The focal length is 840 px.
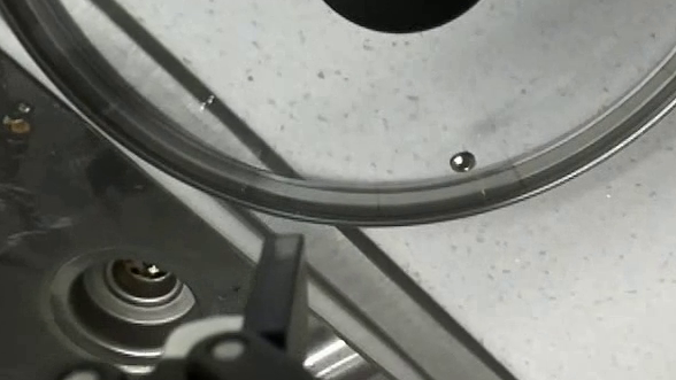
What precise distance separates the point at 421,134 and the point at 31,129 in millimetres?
259

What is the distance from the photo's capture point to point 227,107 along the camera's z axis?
334 millimetres

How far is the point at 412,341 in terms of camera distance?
16.23 inches

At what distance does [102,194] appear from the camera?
52.2 centimetres

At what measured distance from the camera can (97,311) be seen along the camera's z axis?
60.5 cm

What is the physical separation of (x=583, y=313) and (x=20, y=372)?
1.333 ft

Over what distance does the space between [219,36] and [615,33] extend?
15.1 centimetres

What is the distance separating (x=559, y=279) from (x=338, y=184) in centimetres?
11.7

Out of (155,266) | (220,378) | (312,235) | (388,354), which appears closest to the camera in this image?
(220,378)

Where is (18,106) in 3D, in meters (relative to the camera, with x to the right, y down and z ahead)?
(-0.180, -0.048, 0.483)

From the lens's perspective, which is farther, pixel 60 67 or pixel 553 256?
pixel 553 256

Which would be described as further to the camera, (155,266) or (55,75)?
(155,266)

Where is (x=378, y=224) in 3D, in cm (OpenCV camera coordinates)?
(1.8, 1.5, 35.8)

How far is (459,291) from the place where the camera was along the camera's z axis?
392 millimetres

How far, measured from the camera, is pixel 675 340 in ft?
1.358

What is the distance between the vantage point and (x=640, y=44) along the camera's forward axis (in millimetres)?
317

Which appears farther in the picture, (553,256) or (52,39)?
(553,256)

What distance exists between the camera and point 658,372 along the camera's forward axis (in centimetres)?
42.7

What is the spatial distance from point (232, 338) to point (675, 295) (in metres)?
0.330

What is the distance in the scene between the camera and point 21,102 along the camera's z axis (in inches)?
18.94

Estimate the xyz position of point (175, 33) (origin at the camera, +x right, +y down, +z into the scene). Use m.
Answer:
(-0.061, -0.059, 0.315)

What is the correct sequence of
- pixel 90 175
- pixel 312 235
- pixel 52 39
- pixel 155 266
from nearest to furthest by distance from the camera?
1. pixel 52 39
2. pixel 312 235
3. pixel 90 175
4. pixel 155 266

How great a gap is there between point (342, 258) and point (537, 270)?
91 millimetres
